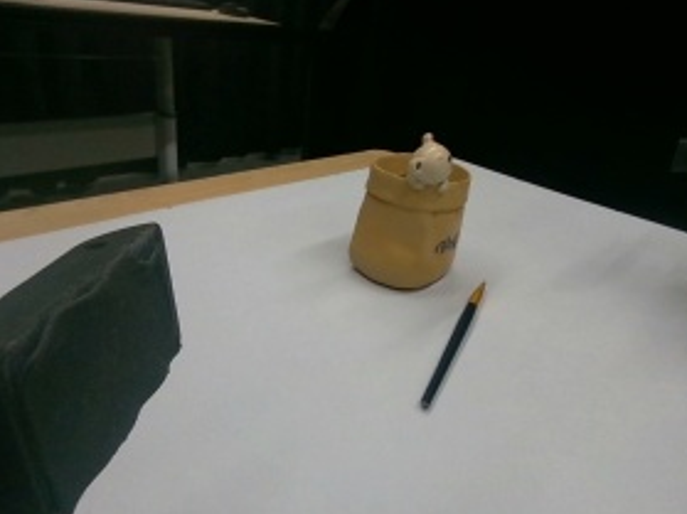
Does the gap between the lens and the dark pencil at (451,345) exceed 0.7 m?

No

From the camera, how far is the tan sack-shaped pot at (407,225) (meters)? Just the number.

0.354

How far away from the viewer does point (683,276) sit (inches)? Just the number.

17.7

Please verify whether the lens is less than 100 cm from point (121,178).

No

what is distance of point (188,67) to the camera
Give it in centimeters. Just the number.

233.4

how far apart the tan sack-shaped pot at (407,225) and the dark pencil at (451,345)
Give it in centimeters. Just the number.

8.8

